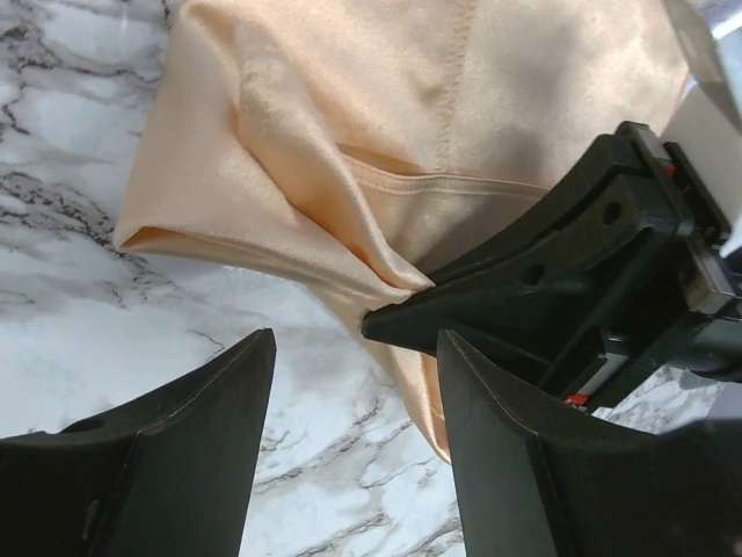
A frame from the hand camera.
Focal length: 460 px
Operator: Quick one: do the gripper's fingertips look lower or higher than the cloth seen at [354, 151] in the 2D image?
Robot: Lower
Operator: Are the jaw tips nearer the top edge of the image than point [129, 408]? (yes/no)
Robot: Yes
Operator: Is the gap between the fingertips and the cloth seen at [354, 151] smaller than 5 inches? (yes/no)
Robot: Yes
